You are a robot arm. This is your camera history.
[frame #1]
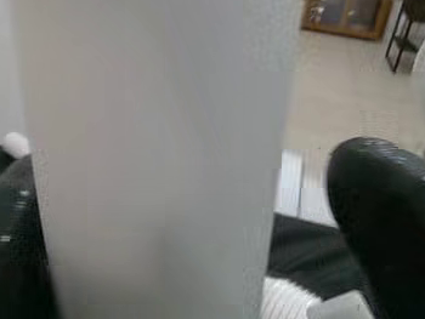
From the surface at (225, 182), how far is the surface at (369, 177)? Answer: 0.036 meters.
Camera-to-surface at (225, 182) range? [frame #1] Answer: 0.061 meters.
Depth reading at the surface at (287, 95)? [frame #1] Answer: 0.062 meters.
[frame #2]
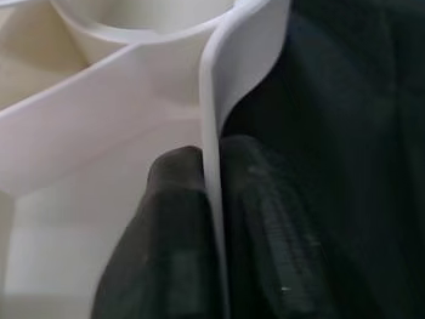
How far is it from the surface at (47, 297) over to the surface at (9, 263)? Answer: 0.015 meters.
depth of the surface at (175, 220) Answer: 0.067 meters.
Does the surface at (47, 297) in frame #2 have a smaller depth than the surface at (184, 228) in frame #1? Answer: No.
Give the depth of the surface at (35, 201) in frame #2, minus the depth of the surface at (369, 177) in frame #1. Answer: 0.047 meters.
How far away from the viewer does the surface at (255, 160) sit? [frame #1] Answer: 0.062 meters.
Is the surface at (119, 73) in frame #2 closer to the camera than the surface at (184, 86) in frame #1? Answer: No.
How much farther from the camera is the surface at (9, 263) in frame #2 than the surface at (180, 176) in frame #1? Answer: 0.071 meters.
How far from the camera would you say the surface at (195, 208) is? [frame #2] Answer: 0.069 meters.
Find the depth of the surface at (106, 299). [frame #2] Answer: 0.064 meters.
